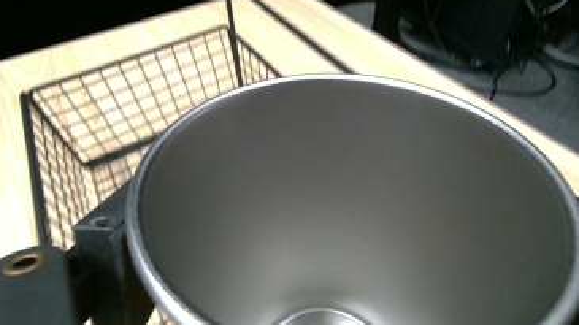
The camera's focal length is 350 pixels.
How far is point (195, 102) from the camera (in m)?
0.333
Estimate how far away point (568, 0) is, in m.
1.492
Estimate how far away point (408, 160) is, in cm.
9.2
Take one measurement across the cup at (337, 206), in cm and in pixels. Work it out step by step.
Physical size ≈ 7.7 cm
Opposite edges: (127, 206), (576, 206)
Size in pixels = 576 − 127 = 449 px
